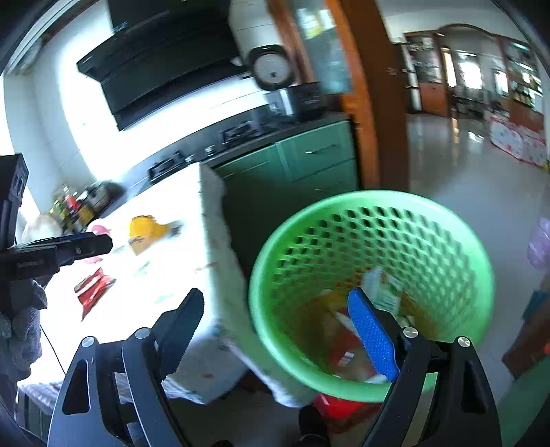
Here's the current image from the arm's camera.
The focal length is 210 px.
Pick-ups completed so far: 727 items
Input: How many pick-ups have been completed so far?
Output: 727 items
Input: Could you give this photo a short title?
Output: Robot gripper in a home kitchen
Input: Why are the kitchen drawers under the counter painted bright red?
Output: They aren't red; they're dark green.
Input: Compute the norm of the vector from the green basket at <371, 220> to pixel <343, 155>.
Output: 82.6 centimeters
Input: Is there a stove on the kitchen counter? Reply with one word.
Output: Yes
